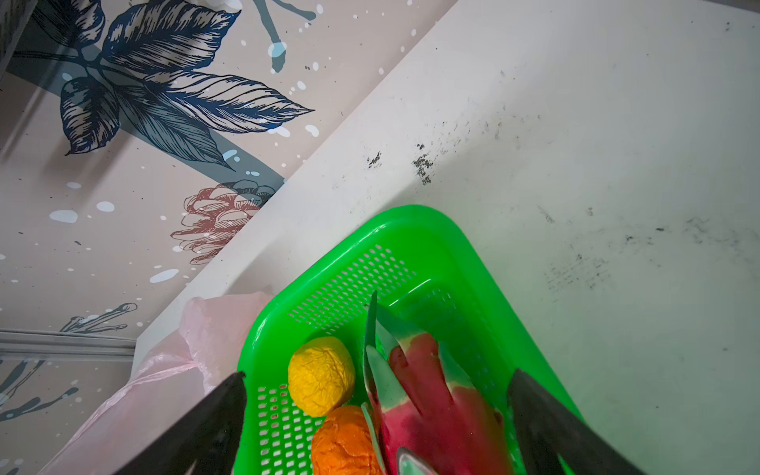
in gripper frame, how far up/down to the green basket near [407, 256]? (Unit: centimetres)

Down by 5.2 centimetres

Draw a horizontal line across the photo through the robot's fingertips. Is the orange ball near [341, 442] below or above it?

Below

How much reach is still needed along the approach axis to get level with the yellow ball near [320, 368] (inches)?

4.7 inches

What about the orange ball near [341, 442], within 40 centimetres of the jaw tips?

Yep

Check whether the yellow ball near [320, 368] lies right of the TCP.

Nope

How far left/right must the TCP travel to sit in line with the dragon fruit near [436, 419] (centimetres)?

Right by 3.9 centimetres

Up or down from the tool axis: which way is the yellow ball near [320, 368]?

Down

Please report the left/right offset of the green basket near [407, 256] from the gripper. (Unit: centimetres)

Right by 3.2 centimetres

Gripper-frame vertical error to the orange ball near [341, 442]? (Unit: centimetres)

Down by 15.9 centimetres

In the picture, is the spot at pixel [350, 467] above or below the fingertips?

Below

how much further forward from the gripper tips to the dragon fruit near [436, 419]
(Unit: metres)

0.041 metres

